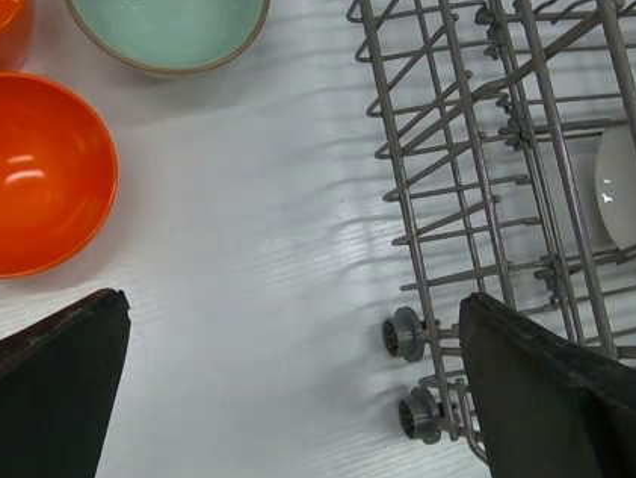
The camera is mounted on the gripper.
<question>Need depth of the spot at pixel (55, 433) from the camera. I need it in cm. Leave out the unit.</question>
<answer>10.8</answer>
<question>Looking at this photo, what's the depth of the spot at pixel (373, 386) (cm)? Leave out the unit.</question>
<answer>38.7</answer>
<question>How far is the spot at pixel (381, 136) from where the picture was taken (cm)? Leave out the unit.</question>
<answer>42.2</answer>
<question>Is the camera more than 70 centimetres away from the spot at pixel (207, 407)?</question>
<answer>no</answer>
